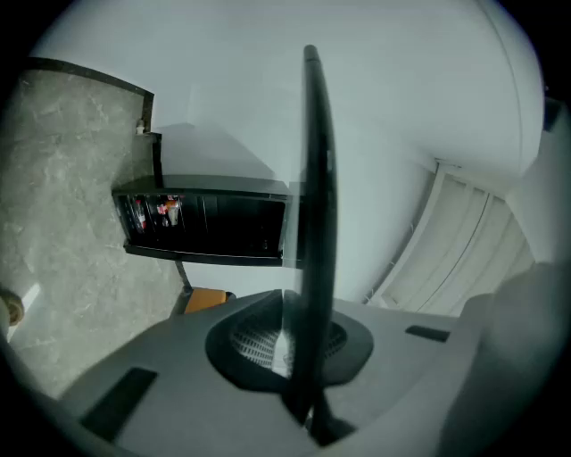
(1) closer to camera: the shelf at (234, 225) or point (341, 206)? Reply in plain English.
Solution: Between the shelf at (234, 225) and point (341, 206), the lens is nearest to the shelf at (234, 225).
(2) What's the camera depth reading for point (173, 200) (centimetres)? Reply in plain English.
Solution: Looking through the camera, point (173, 200) is about 67.0 cm away.
(3) How far from the camera would you say point (244, 207) is (centimetres)? Reply in plain English.
Solution: The camera is separated from point (244, 207) by 86.7 cm.
(4) From the shelf at (234, 225), how far is point (264, 168) (centimetres)? Reply in plain English.
Solution: The Euclidean distance from the shelf at (234, 225) to point (264, 168) measures 44.7 cm.
(5) Tell me the distance from the viewpoint to point (251, 251). Answer in centimetres. Reply in plain English.
Solution: Relative to the camera, point (251, 251) sits at a depth of 74.0 cm.
(6) what's the real distance point (381, 216) to point (244, 207)
Answer in centimetres. Reply in plain English.
Solution: A straight line from point (381, 216) to point (244, 207) would be 126.5 cm long.
(7) camera to point (173, 170) distance pls
Answer in centimetres. Reply in plain English.
Solution: The camera sees point (173, 170) at a depth of 75.5 cm.
(8) How far back from the lens is point (381, 216) (centimetres)? Reply in plain English.
Solution: The distance between the lens and point (381, 216) is 116.7 cm.
